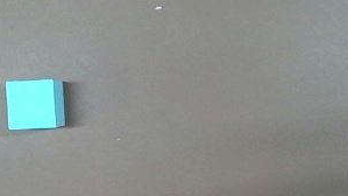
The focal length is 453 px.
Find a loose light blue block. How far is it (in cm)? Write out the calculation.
Pixel: (33, 104)
Endpoints: (6, 106), (64, 103)
Apparent size = sqrt((64 - 6)^2 + (106 - 103)^2) = 58 px
Physical size: about 7.1 cm
Depth = focal length * physical size / apparent size = 453 * 7.1 / 58 = 55.5 cm
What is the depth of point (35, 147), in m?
0.62
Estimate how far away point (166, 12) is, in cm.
59.4
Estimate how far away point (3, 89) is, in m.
0.61
